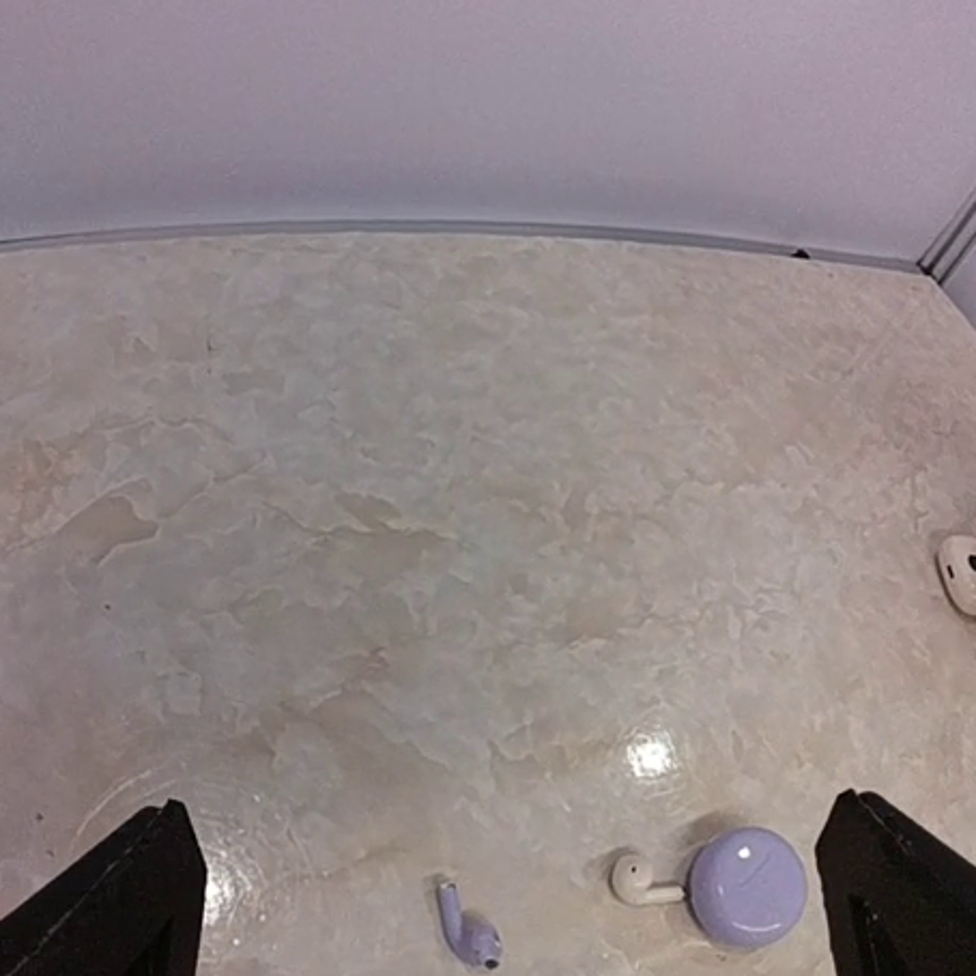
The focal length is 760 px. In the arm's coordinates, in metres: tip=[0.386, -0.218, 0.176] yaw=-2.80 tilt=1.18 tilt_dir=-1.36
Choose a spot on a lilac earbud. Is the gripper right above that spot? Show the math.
Lilac earbud: pixel (469, 936)
Spot straight below the gripper: (359, 945)
Error right in the image ≈ 0.036 m
Error up in the image ≈ 0.004 m
Image right, in the arm's axes = (cos(yaw), sin(yaw)) = (cos(-2.80), sin(-2.80)) = (-0.942, -0.335)
Image up, in the arm's axes = (-sin(yaw), cos(yaw)) = (0.335, -0.942)
Move = error right × image right + error up × image up = 0.036 × (-0.942, -0.335) + 0.004 × (0.335, -0.942) = (-0.033, -0.016) m
Goal = tip + move = (0.386, -0.218) + (-0.033, -0.016) = (0.353, -0.234) m
Distance to move = √((-0.033)² + (-0.016)²) = 0.037 m
Lined up (within 0.02 m)? 0.037 ≥ 0.02, so no
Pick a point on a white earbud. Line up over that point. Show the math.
White earbud: pixel (633, 878)
Spot straight below the gripper: (359, 945)
Error right in the image ≈ 0.097 m
Error up in the image ≈ 0.026 m
Image right, in the arm's axes = (cos(yaw), sin(yaw)) = (cos(-2.80), sin(-2.80)) = (-0.942, -0.335)
Image up, in the arm's axes = (-sin(yaw), cos(yaw)) = (0.335, -0.942)
Move = error right × image right + error up × image up = 0.097 × (-0.942, -0.335) + 0.026 × (0.335, -0.942) = (-0.083, -0.057) m
Goal = tip + move = (0.386, -0.218) + (-0.083, -0.057) = (0.303, -0.275) m
Distance to move = √((-0.083)² + (-0.057)²) = 0.101 m
Lined up already (within 0.02 m)? 0.101 ≥ 0.02, so no
